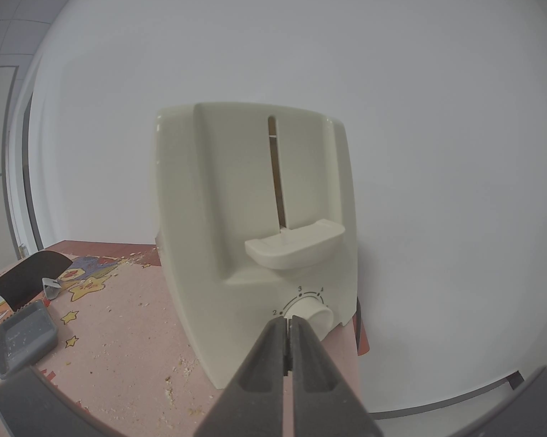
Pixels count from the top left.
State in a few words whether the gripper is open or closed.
Closed, or nearly closed
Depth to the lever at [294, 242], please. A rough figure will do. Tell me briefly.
Somewhere near 3in.
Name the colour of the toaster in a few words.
Cream or off-white
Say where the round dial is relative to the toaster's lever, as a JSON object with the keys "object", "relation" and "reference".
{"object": "round dial", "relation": "under", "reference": "toaster's lever"}
